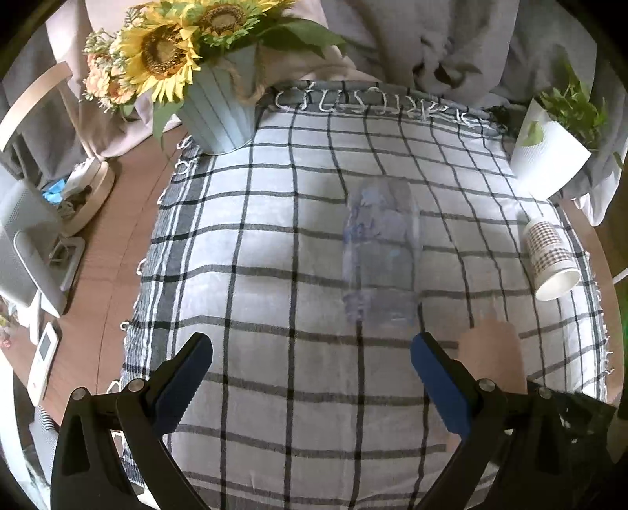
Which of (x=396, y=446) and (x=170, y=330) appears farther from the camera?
(x=170, y=330)

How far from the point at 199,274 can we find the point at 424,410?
25.7 cm

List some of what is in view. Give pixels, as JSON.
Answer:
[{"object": "clear plastic cup", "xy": [379, 255]}, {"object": "white plant pot", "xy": [549, 157]}]

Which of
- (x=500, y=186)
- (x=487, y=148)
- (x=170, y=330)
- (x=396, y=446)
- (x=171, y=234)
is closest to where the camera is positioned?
(x=396, y=446)

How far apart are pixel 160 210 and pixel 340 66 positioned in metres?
0.41

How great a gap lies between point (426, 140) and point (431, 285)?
0.869 feet

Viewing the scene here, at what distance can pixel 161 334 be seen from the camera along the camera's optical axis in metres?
0.21

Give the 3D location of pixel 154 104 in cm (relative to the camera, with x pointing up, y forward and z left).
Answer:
(17.7, 17.6, 17.2)

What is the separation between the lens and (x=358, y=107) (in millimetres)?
363

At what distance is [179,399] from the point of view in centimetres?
7.1

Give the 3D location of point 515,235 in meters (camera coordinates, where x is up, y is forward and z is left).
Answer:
(0.043, 0.244, -0.284)

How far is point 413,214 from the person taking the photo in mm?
179

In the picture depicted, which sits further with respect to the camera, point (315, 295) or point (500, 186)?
point (500, 186)

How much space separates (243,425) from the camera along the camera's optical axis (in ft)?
0.56

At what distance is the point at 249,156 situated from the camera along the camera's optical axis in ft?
1.04

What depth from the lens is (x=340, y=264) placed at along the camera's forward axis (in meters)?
0.23

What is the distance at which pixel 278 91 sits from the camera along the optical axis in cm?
35.1

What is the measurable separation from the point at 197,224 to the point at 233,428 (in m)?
0.23
